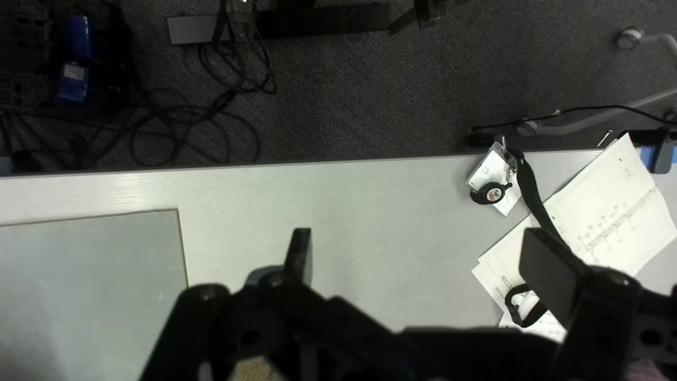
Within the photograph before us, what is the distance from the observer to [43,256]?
17.58 inches

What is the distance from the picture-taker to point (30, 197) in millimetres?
436

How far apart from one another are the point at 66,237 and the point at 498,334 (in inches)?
19.66

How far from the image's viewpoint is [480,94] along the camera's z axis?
1.35 metres

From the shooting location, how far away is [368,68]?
1.26 meters

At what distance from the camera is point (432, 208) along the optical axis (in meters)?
0.53

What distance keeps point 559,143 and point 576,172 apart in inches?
38.12

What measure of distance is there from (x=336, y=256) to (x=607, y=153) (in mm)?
426

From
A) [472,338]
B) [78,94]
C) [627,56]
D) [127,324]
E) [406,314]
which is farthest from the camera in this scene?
[627,56]

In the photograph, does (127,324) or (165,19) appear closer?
(127,324)

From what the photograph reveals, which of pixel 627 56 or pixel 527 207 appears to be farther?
pixel 627 56

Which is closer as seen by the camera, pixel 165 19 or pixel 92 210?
pixel 92 210

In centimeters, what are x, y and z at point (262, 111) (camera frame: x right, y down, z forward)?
(-24.4, -25.3, 122.7)

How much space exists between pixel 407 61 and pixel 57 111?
1.07 meters

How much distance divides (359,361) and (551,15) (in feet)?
5.22

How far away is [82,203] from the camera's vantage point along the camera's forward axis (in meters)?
0.45

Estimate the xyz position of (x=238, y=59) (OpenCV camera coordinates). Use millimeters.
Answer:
(-306, -402, 1184)

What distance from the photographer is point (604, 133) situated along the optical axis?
1.44m

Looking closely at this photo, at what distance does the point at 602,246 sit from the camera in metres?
0.60

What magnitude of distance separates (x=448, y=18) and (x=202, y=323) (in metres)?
1.38

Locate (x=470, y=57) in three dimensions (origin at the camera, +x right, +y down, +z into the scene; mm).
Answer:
(446, -453, 1318)

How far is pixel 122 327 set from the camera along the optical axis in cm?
47.6

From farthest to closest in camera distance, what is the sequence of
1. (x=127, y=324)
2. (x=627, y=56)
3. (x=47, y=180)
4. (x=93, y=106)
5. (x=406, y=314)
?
1. (x=627, y=56)
2. (x=93, y=106)
3. (x=406, y=314)
4. (x=127, y=324)
5. (x=47, y=180)
